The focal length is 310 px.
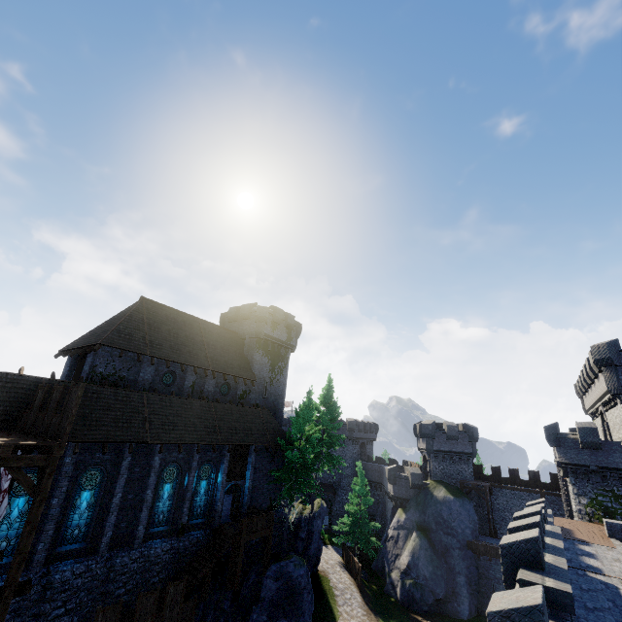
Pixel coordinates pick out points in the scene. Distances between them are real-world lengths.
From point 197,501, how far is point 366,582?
23.3m

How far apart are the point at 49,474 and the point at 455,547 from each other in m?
37.3

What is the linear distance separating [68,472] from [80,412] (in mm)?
3182

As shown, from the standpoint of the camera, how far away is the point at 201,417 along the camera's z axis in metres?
25.0

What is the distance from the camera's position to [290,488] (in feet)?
88.7

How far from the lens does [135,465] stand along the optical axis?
19875mm

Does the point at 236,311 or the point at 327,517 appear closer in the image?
the point at 236,311

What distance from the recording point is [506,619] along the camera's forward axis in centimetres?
756

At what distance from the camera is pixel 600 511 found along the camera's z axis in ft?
85.3

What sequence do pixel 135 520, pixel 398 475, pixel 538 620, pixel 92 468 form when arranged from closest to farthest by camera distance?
pixel 538 620 → pixel 92 468 → pixel 135 520 → pixel 398 475

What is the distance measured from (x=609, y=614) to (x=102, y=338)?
1143 inches

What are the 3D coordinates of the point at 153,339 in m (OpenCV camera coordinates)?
(-12.93, 2.35, 25.47)

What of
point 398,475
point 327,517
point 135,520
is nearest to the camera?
point 135,520

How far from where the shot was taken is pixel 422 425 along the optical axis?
4088cm

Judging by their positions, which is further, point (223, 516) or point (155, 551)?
point (223, 516)

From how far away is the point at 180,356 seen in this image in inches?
1049

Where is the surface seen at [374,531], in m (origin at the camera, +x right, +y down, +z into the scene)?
(9.75, 33.71, 47.62)

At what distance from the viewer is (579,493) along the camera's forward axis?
27766mm

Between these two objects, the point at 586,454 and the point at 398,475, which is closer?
the point at 586,454

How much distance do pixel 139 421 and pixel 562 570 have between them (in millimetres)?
22374

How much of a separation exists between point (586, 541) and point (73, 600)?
99.7ft

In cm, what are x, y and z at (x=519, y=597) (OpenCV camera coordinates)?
(536, 736, 800)

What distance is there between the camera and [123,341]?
23.1 meters
